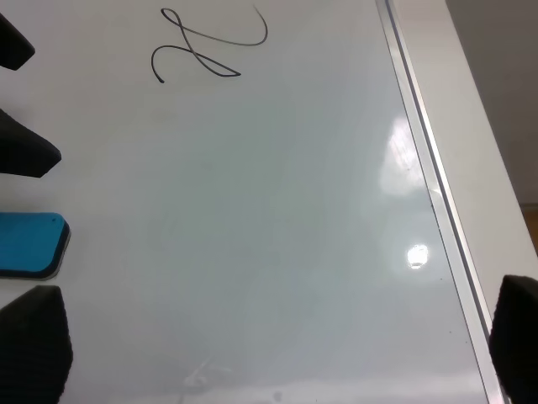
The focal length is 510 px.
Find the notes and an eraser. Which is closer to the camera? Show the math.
Notes: pixel (195, 53), depth ≈ 58.9 cm
Eraser: pixel (29, 244), depth ≈ 41.3 cm
Comparison: 41.3 < 58.9
Answer: eraser
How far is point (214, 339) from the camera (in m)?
0.386
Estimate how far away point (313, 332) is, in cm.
39.2
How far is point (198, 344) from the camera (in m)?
0.384
